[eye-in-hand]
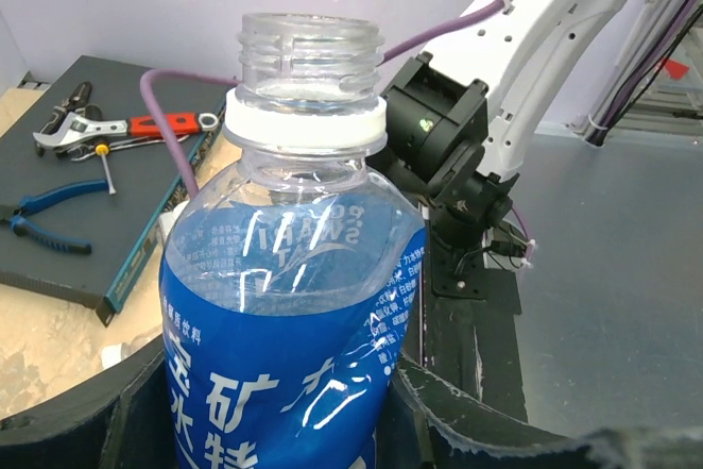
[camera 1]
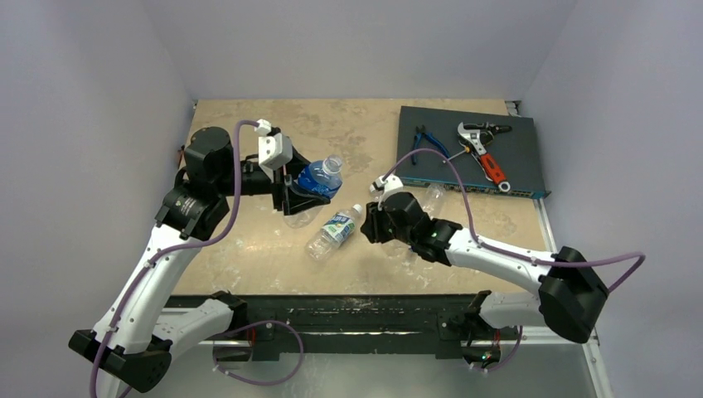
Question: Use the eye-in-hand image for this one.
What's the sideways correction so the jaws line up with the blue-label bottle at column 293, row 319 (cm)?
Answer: Right 0.6 centimetres

